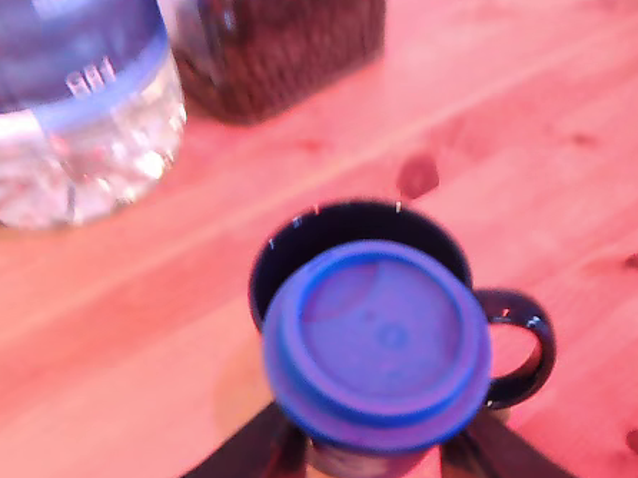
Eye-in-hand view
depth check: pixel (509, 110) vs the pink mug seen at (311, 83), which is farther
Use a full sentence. I can't find the pink mug in this picture.
Could you figure out which of pixel (620, 59) and pixel (477, 185) is farther away? Use a full sentence. Between pixel (477, 185) and pixel (620, 59), the one that lies farther from the camera is pixel (620, 59).
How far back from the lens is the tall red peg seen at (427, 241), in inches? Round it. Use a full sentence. I don't see the tall red peg anywhere in the frame.
Where in the image can you see a round bright-blue coffee capsule? (376, 342)
closer to camera: pixel (468, 387) or pixel (318, 201)? Use a full sentence. Comparing pixel (468, 387) with pixel (318, 201), the nearer to the camera is pixel (468, 387).
